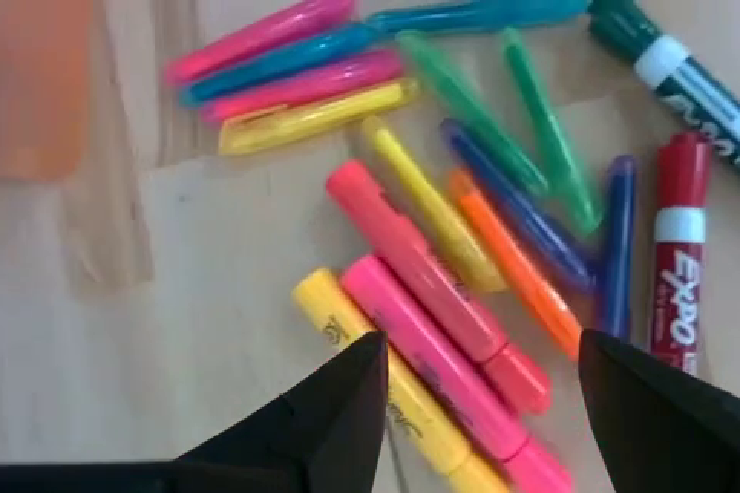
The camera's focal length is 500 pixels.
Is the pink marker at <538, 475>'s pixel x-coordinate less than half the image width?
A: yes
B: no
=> B
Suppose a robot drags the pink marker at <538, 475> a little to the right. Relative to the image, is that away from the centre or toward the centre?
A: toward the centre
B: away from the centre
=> B
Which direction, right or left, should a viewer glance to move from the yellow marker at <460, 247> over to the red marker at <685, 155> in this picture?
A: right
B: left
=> A
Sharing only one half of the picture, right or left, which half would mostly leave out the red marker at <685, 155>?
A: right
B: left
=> B
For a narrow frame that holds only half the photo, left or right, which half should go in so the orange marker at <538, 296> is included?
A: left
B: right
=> B
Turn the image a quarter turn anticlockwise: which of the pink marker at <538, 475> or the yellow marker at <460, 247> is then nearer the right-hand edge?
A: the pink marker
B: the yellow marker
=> A
